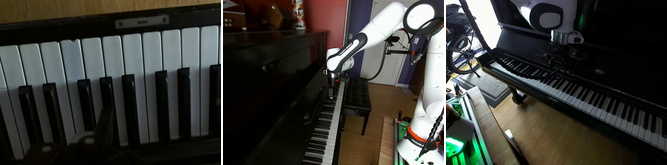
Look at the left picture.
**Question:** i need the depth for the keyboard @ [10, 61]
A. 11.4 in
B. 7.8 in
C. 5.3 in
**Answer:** A. 11.4 in

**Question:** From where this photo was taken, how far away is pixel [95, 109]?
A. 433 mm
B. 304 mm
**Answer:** B. 304 mm

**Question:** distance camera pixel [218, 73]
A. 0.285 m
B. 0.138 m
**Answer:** A. 0.285 m

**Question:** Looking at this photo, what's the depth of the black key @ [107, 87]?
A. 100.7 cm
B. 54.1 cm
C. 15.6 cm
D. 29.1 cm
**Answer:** D. 29.1 cm

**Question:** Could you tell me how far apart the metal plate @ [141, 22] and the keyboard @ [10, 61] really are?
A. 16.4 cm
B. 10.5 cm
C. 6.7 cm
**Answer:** A. 16.4 cm

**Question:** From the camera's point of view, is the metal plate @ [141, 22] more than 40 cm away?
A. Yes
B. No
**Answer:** B. No

